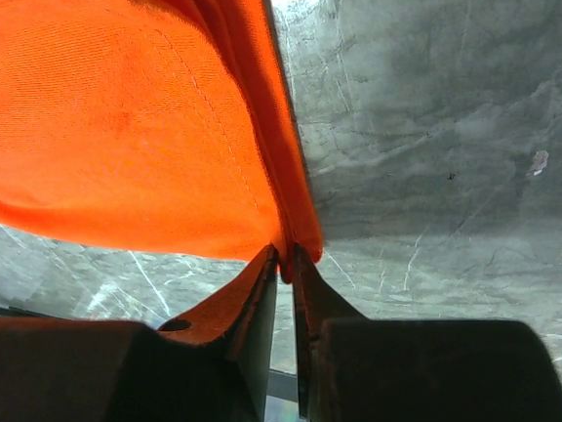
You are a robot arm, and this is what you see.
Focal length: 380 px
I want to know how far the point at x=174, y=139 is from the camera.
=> 0.123 m.
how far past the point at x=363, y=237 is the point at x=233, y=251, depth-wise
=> 0.032 m.
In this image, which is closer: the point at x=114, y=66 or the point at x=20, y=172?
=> The point at x=114, y=66.
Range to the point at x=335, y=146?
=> 0.109 m.
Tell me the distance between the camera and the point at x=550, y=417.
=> 0.028 m.
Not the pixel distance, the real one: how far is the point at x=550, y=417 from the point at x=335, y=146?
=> 0.088 m.
